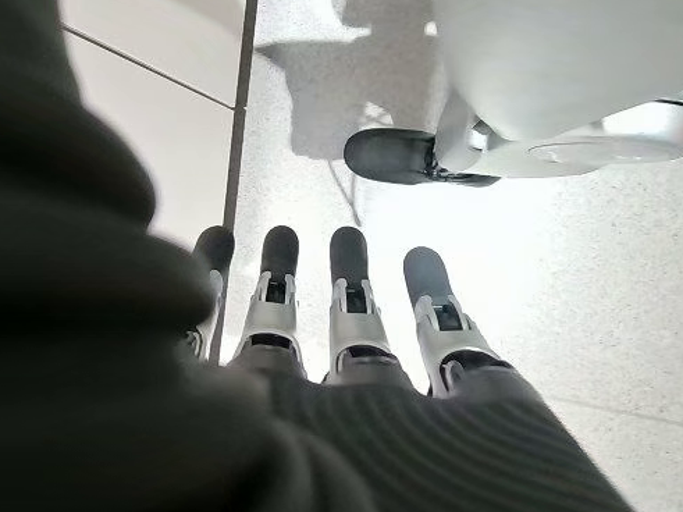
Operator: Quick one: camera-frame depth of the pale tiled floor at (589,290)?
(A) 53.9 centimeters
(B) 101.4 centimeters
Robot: A
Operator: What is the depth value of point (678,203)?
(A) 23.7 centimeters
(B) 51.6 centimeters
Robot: B
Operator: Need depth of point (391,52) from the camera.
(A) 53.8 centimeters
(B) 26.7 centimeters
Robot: A
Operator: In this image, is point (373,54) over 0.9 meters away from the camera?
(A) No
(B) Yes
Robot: A
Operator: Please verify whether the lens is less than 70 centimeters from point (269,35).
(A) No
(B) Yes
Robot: B
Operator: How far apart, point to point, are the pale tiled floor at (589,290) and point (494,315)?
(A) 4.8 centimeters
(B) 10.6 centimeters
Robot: B
